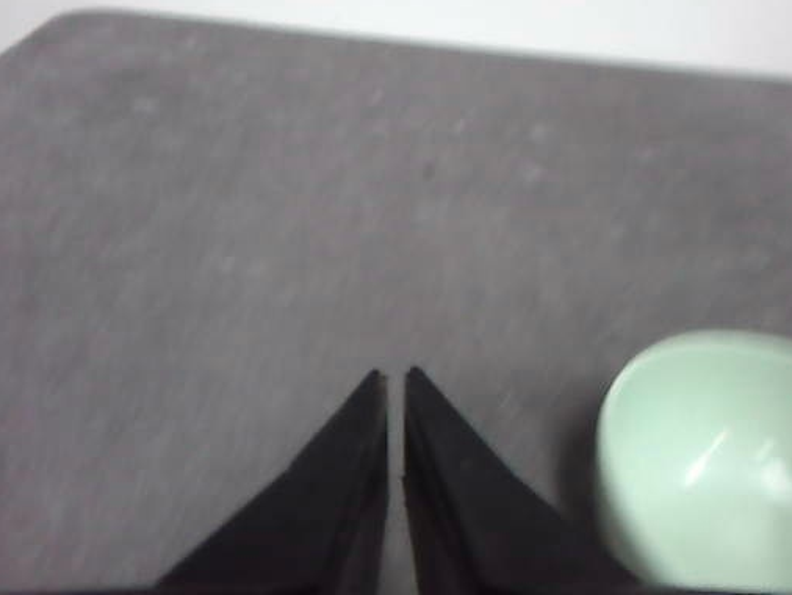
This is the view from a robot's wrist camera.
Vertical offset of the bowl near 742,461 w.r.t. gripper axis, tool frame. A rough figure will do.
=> Around 116 millimeters down, I think.
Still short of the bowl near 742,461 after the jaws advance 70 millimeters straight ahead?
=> yes
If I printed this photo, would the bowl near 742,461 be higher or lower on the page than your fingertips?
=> The bowl near 742,461 is lower in the photo.
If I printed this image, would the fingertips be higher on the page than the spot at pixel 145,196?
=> No.
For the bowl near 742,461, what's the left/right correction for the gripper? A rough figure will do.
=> Probably 134 millimeters to the right.
